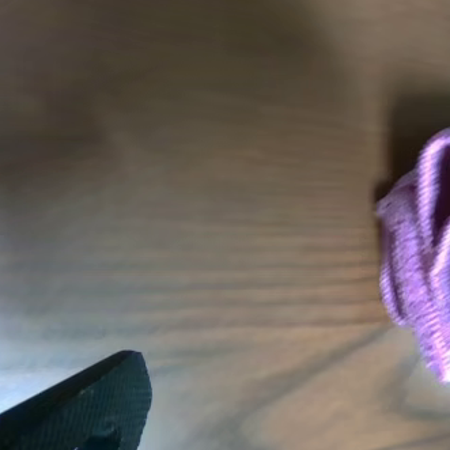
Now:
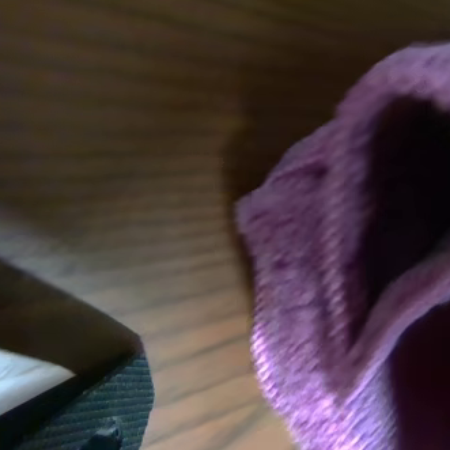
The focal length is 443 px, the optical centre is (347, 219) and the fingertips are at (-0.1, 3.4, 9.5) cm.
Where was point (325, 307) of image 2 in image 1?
[419, 239]
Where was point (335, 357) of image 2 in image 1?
[426, 258]
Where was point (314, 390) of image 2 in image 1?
[417, 282]
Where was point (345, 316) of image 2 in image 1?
[430, 237]
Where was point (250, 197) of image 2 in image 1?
[383, 199]
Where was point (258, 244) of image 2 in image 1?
[388, 217]
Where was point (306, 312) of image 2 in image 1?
[412, 241]
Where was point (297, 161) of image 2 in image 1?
[403, 183]
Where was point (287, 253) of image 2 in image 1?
[402, 217]
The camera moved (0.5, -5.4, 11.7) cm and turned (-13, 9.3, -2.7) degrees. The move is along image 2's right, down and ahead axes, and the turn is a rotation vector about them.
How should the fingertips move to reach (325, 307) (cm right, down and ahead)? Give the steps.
In image 1: (419, 239)
Lens distortion: small
Corrected for the turn = (419, 239) rotated by (13, -9.3, 2.7) degrees = (348, 139)
Parallax in y = 139 − 307 = -168 px
Pixels from centre = 139 − 219 = -80 px
Depth = (focal length × move down − pixels from centre × move ahead) / parallax = (443 × (-5.4) − (-80) × 11.7) / (-168) = (-2392.2 − (-936)) / (-168) = -1456.2 / (-168) = 8.7 cm
Right of the camera = (x − centre x) × depth / focal length = (325 − 347) × 8.7 / 443 = -0.4 cm
Down from the camera = (y − centre y) × depth / focal length = (307 − 219) × 8.7 / 443 = 1.7 cm
Offset = (right, down, depth) − fingertips = (-0.4, 1.7, 8.7) − (-0.1, 3.4, 9.5) = (-0.3, -1.7, -0.8) cm
Between the fingers? no
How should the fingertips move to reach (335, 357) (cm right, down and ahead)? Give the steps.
In image 1: (426, 258)
Lens distortion: small
Corrected for the turn = (426, 258) rotated by (13, -9.3, 2.7) degrees = (354, 159)
Parallax in y = 159 − 357 = -198 px
Pixels from centre = 159 − 219 = -60 px
Depth = (focal length × move down − pixels from centre × move ahead) / parallax = (443 × (-5.4) − (-60) × 11.7) / (-198) = (-2392.2 − (-702)) / (-198) = -1690.2 / (-198) = 8.5 cm
Right of the camera = (x − centre x) × depth / focal length = (335 − 347) × 8.5 / 443 = -0.2 cm
Down from the camera = (y − centre y) × depth / focal length = (357 − 219) × 8.5 / 443 = 2.6 cm
Offset = (right, down, depth) − fingertips = (-0.2, 2.6, 8.5) − (-0.1, 3.4, 9.5) = (-0.1, -0.8, -1.0) cm
Between the fingers? maybe
